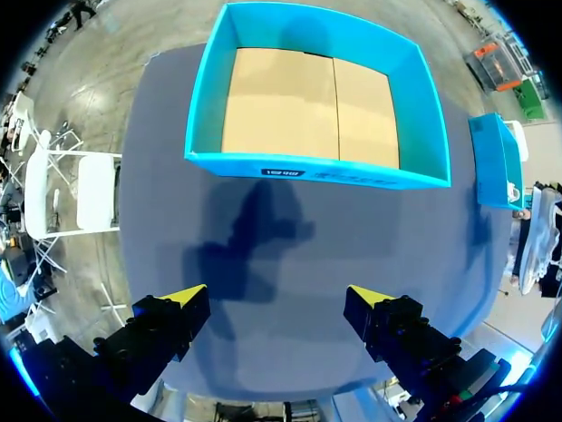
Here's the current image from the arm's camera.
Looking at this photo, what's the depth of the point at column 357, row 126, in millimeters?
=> roughly 331 mm
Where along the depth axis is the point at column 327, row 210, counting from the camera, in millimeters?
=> roughly 338 mm
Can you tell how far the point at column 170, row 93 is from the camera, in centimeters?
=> roughly 29.6 cm
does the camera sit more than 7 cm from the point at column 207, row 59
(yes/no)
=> yes
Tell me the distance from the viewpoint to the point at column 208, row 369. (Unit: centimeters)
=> roughly 34.1 cm
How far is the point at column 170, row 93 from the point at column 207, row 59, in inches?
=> roughly 7.6 in
